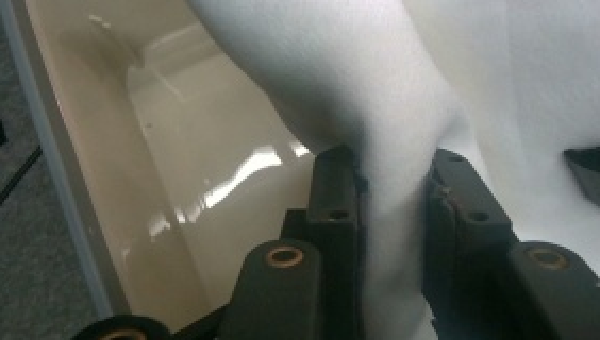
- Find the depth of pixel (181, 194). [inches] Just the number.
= 9.2
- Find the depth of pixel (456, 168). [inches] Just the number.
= 3.3
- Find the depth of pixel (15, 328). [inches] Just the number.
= 35.4
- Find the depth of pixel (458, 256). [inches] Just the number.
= 2.7
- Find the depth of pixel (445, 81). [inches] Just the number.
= 3.7
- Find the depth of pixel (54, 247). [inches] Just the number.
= 37.0
